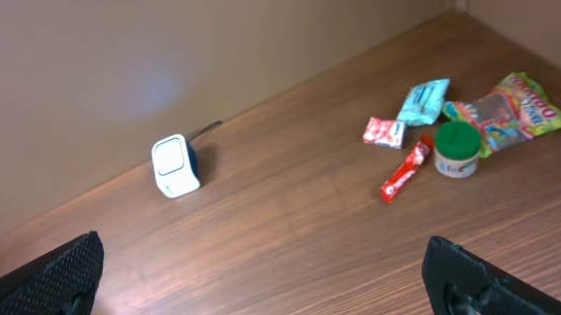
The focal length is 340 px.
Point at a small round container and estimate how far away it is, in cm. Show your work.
Pixel: (458, 136)
Endpoints: (456, 177), (459, 122)
Apparent size = sqrt((459 - 456)**2 + (177 - 122)**2) = 55 px
Actual size ~ 9.6 cm
Depth = focal length * actual size / apparent size = 340 * 9.6 / 55 = 59.3 cm
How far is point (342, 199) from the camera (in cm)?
63.9
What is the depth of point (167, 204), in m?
0.795
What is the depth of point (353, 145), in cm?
70.5
